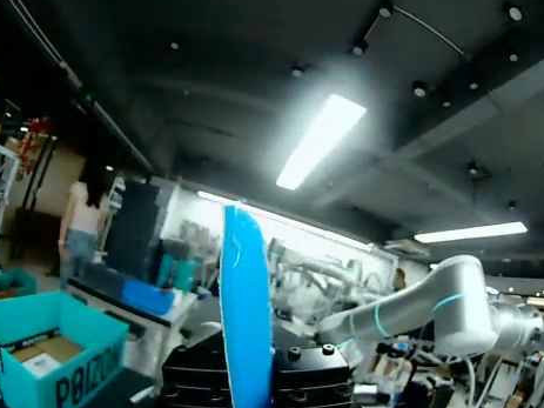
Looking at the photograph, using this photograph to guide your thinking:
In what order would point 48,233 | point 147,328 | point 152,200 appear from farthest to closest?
point 48,233
point 152,200
point 147,328

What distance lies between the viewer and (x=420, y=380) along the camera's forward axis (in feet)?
4.42

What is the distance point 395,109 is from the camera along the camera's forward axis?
2176mm

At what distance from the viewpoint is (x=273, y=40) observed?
6.177 feet

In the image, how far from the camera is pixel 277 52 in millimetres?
2005

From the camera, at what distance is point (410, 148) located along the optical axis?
7.546ft

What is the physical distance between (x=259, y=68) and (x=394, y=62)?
128.9cm

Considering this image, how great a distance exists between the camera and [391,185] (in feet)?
11.12

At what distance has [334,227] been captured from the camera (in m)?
4.64

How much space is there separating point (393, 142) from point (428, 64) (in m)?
1.18

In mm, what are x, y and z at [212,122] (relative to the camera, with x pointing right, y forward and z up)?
(-820, 3313, 1162)

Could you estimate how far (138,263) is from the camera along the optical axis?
156.1cm

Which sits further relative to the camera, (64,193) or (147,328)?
(64,193)

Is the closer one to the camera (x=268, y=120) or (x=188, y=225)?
(x=268, y=120)

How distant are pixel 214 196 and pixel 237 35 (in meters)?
3.15

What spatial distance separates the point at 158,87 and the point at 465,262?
3.44 metres

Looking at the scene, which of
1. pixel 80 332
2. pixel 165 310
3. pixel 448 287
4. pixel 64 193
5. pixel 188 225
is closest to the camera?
pixel 448 287

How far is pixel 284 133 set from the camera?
10.282 ft

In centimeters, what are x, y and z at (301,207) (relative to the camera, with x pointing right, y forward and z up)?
(55.3, 466.2, -6.2)

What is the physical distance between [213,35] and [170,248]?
1992 millimetres

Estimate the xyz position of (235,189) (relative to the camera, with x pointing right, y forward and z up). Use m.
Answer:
(-0.668, 4.568, 0.266)

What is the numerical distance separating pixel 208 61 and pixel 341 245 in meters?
3.63

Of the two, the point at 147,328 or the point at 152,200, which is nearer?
the point at 147,328
